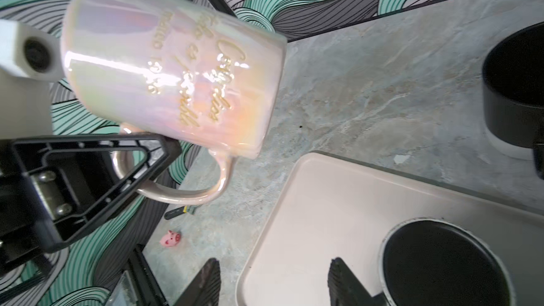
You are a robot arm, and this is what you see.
### Rotate the picture 90 degrees anticlockwise: which edge, top or bottom, is the mug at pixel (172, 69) now closer to?
a: top
b: bottom
b: bottom

### Would cropping away the right half of this picture keep the mug in view?
a: yes
b: no
a: yes

